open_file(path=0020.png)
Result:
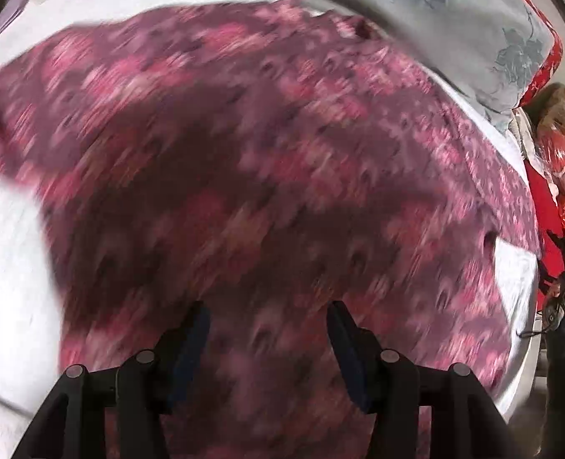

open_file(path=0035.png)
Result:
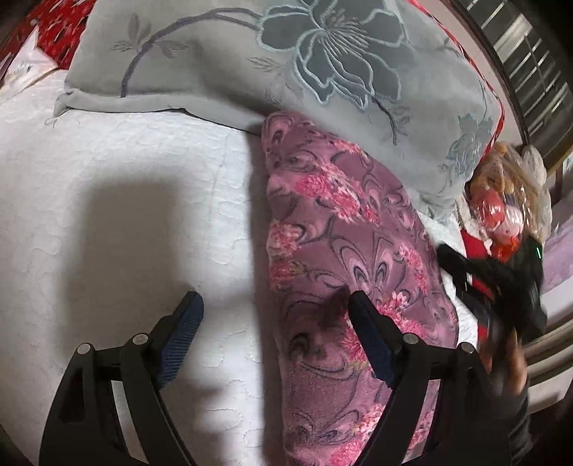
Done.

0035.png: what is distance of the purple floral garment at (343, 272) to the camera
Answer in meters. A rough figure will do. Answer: 0.12
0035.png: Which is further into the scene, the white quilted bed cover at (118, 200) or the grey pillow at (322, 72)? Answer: grey pillow
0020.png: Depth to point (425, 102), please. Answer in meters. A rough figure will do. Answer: 0.25
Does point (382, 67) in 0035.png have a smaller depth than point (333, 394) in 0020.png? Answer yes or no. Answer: No.
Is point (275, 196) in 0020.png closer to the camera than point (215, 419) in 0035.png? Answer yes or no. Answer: No.
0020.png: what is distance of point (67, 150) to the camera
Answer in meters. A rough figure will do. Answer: 0.12
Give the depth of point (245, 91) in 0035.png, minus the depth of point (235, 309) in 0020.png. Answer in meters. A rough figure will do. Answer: 0.04
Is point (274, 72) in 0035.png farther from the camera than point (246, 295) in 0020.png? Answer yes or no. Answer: Yes.
